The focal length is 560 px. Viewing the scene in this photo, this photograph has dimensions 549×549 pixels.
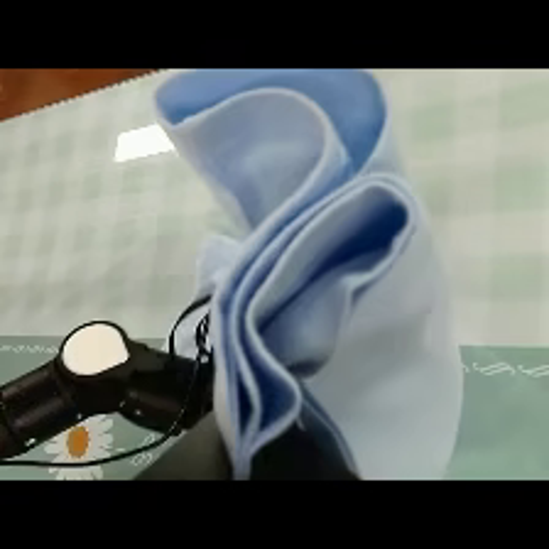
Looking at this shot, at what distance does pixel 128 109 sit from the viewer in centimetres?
78.2

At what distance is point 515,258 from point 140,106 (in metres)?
0.527

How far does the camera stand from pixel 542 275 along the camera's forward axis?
452mm

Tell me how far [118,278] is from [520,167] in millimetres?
467

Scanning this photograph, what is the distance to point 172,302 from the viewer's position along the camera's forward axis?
2.163 ft

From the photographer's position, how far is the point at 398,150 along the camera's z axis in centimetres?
54.3

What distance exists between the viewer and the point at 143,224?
71.6cm

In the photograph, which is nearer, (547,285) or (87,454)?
(547,285)

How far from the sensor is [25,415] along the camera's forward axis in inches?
20.07

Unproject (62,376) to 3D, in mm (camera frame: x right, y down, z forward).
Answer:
(-160, 65, 510)

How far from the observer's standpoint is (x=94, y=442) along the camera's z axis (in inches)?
26.33

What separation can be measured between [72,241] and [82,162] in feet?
0.393

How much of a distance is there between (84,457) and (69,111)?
0.516 meters

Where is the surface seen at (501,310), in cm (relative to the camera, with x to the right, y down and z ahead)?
(21.6, 0.4, 46.4)

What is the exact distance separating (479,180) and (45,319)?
573mm

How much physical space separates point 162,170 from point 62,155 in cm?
21.5

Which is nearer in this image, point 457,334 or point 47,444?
point 457,334

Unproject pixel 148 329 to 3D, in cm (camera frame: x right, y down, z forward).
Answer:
(-10.7, 2.9, 67.0)

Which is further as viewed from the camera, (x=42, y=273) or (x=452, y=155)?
(x=42, y=273)

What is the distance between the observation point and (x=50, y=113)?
0.884 meters

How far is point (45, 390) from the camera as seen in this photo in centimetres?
51.2
